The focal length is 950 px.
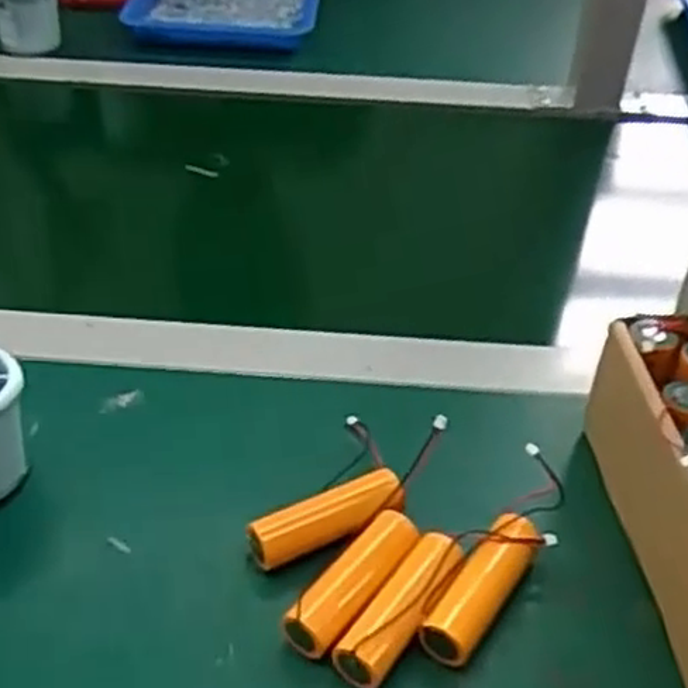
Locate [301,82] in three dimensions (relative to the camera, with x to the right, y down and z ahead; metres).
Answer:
(-0.036, -0.221, 0.796)

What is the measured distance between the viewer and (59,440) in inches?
19.01

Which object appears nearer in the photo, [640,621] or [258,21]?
[640,621]

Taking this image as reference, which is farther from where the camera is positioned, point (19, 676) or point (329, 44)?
point (329, 44)

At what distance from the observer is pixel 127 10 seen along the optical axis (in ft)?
2.726

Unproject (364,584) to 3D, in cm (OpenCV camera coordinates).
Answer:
(0.8, 10.1, 40.6)

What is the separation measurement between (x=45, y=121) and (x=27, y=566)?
0.746 metres

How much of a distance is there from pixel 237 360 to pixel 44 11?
1.485 ft

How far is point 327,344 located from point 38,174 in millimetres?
695

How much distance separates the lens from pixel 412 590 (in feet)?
1.317

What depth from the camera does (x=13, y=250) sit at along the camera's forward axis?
1.166m

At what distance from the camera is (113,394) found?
1.676ft

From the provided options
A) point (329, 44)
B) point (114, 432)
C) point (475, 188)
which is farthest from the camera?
point (475, 188)

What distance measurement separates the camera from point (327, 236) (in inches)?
49.76

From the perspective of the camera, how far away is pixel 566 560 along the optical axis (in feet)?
1.424

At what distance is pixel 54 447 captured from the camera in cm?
48.0

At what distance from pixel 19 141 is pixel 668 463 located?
0.878m

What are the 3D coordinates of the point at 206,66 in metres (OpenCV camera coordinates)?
(-0.119, -0.239, 0.810)

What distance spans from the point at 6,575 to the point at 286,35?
1.904 ft

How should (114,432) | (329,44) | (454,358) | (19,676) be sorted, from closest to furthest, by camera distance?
(19,676), (114,432), (454,358), (329,44)

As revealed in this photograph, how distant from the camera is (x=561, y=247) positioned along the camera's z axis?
1.248 meters

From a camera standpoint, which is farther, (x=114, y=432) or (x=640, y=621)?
(x=114, y=432)

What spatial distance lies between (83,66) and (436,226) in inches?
21.99
